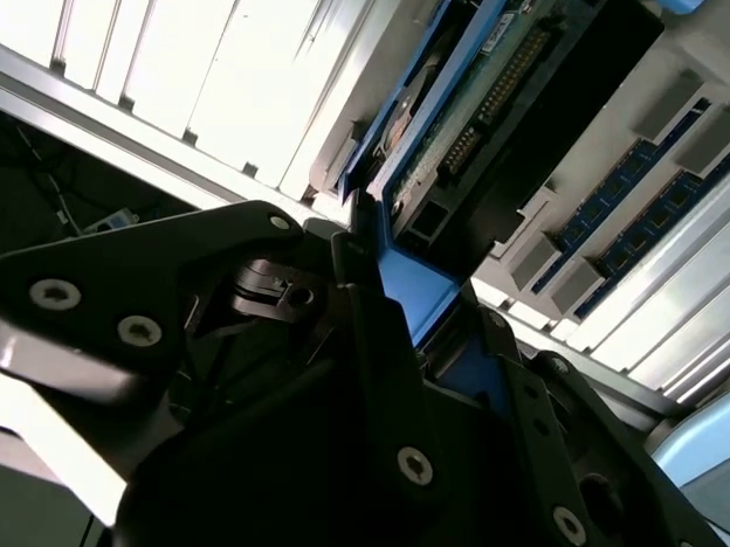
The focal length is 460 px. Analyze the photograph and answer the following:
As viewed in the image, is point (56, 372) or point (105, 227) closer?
point (56, 372)

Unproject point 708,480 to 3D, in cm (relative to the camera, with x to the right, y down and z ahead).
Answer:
(27.9, 16.9, 37.3)

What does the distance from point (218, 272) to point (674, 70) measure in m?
0.272

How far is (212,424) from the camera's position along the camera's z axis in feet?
0.212

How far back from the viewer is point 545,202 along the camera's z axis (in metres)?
0.277

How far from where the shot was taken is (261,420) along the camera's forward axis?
6.9 centimetres

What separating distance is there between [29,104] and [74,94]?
0.091 feet

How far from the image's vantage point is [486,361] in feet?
0.347

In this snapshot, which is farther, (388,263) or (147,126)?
(147,126)

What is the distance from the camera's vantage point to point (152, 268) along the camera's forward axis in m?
0.079

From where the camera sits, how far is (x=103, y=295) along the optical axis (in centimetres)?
6.9

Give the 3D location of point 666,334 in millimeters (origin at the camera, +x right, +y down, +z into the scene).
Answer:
(226, 46, 345)

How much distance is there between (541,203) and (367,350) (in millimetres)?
228

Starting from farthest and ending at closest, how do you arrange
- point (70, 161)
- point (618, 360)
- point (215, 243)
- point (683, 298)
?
1. point (70, 161)
2. point (618, 360)
3. point (683, 298)
4. point (215, 243)

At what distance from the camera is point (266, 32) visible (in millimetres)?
250

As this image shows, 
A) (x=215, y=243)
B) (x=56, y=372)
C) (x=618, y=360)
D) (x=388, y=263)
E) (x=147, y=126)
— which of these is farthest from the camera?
(x=618, y=360)

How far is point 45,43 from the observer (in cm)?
25.4

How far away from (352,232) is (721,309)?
33.2cm

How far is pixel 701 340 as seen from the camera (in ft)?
1.139

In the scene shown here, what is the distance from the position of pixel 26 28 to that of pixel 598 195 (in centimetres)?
33.8

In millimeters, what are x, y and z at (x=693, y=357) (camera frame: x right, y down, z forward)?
(254, 65, 355)

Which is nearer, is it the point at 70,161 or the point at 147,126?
the point at 147,126

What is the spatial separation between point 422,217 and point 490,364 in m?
0.042
